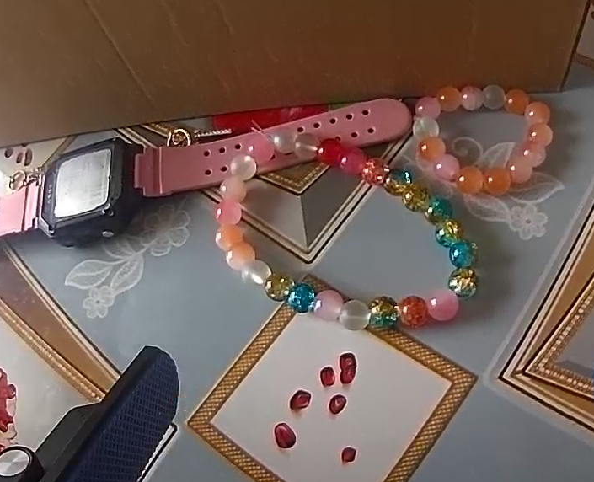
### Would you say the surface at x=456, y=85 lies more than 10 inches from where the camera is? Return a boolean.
false

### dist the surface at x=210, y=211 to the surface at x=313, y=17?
3.2 inches

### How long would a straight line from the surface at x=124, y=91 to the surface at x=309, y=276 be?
4.3 inches

